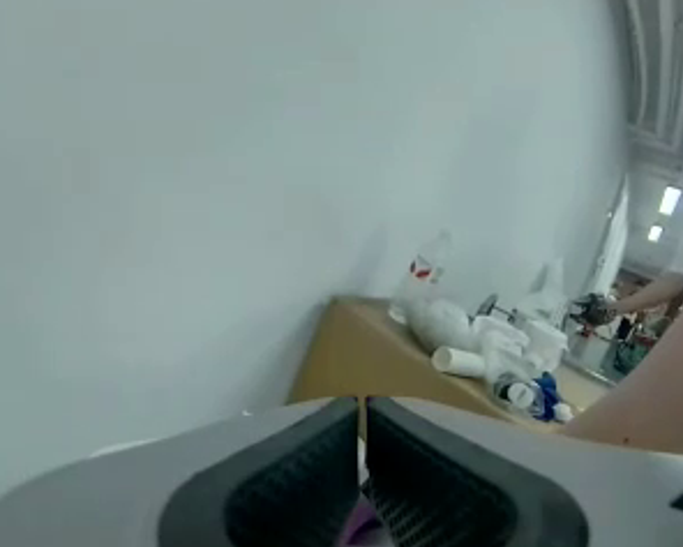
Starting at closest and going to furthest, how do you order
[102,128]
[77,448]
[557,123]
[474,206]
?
[102,128]
[77,448]
[474,206]
[557,123]

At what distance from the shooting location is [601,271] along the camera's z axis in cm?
367.1

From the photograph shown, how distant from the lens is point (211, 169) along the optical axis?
46.9cm

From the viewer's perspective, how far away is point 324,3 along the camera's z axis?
1.493 feet

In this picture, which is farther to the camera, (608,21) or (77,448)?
(608,21)

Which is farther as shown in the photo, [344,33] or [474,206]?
[474,206]

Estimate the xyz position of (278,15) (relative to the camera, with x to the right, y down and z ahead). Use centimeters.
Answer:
(-9.7, -37.2, 42.2)

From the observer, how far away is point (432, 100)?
2.305 ft

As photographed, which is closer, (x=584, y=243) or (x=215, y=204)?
(x=215, y=204)

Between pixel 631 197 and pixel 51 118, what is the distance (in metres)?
5.338

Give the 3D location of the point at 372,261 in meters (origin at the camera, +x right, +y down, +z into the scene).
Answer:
(0.070, -0.025, 0.783)

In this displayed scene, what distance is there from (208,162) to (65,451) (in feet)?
1.761

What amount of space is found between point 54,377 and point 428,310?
2.093ft

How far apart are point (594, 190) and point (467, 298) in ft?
5.887

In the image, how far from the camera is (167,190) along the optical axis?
1.451ft

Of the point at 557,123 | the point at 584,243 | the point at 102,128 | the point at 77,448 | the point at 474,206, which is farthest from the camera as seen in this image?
the point at 584,243

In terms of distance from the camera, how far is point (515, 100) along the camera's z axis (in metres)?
0.942

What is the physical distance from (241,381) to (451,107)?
769 millimetres

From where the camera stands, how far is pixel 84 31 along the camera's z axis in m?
0.291

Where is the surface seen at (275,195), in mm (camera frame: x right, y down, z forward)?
(-109, -127, 556)

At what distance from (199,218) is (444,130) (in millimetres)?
597

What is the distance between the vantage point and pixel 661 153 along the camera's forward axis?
8.667 ft

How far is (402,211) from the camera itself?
2.579 ft
